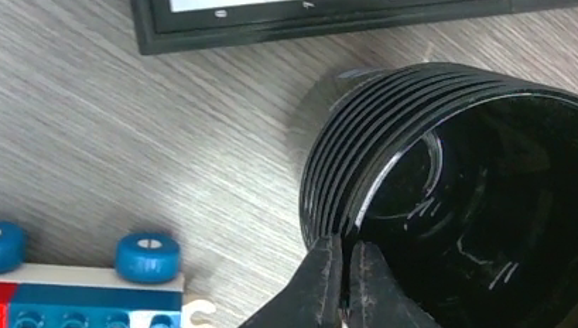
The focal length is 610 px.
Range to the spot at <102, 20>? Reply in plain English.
Approximately 26.1 cm.
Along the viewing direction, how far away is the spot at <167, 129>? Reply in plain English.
Close to 27.6 cm.
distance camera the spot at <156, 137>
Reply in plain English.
Its depth is about 27.6 cm.
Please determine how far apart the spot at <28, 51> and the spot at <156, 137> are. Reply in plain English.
Best guess: 6.0 cm.
